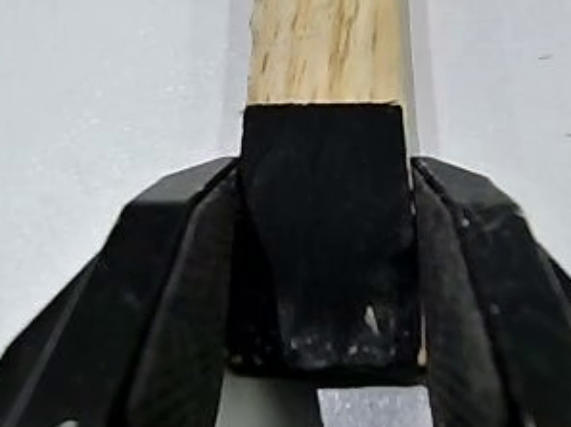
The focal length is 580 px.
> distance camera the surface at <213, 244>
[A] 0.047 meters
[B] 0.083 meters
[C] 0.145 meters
[B] 0.083 meters
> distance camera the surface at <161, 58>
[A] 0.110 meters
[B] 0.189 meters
[A] 0.110 meters
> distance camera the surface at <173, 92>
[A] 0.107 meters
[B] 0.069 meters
[A] 0.107 meters
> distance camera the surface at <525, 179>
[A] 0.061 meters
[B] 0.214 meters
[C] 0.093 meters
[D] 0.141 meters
[C] 0.093 meters
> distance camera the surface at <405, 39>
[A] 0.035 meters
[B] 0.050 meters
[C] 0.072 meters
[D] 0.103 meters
[D] 0.103 meters
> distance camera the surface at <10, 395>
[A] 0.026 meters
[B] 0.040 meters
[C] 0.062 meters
[C] 0.062 meters
